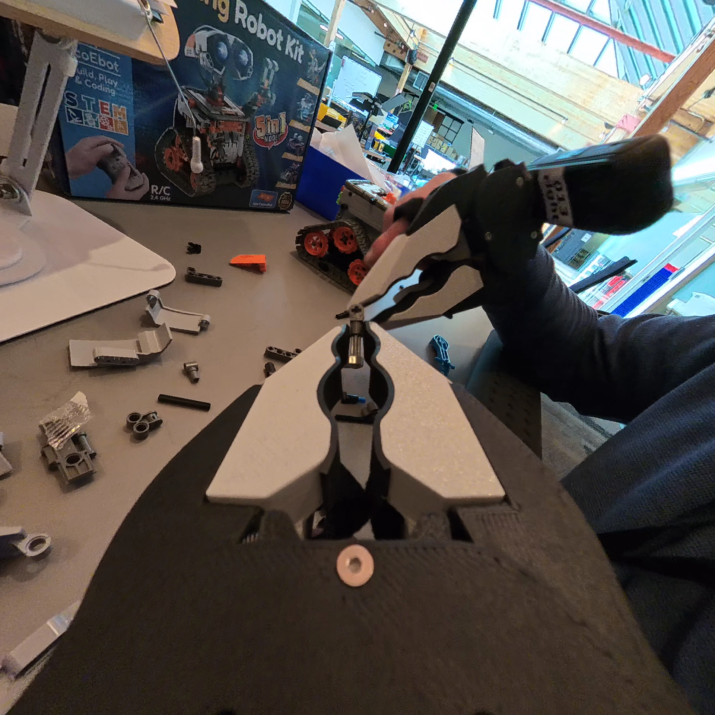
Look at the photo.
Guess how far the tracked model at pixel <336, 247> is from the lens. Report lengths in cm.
approx. 44.7 cm
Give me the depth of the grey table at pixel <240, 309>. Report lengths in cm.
approx. 29.4 cm
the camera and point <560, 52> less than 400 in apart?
yep
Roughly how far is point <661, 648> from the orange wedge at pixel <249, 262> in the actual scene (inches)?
approx. 17.3 in
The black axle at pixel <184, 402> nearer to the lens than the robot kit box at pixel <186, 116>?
yep
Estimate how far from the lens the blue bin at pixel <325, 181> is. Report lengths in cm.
approx. 56.7 cm
